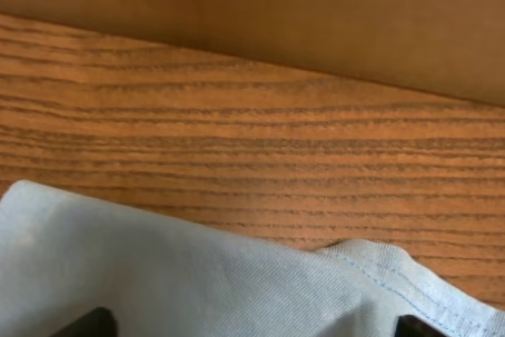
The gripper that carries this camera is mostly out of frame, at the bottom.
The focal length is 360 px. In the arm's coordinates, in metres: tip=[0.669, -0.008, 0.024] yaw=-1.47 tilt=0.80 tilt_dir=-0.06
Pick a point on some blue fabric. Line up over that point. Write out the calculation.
Blue fabric: pixel (257, 320)
Where the gripper would land: (242, 327)
Error right in the image ≈ 0.005 m
Error up in the image ≈ 0.001 m
Image right, in the arm's axes = (cos(yaw), sin(yaw)) = (cos(-1.47), sin(-1.47)) = (0.101, -0.995)
Image up, in the arm's axes = (-sin(yaw), cos(yaw)) = (0.995, 0.101)
Move = error right * image right + error up * image up = 0.005 * (0.101, -0.995) + 0.001 * (0.995, 0.101) = (0.002, -0.005) m
Target = tip + move = (0.669, -0.008) + (0.002, -0.005) = (0.671, -0.013) m
Distance to move = sqrt(0.002^2 + (-0.005)^2) = 0.005 m
Already lined up (within 0.02 m)? 0.005 < 0.02, so yes
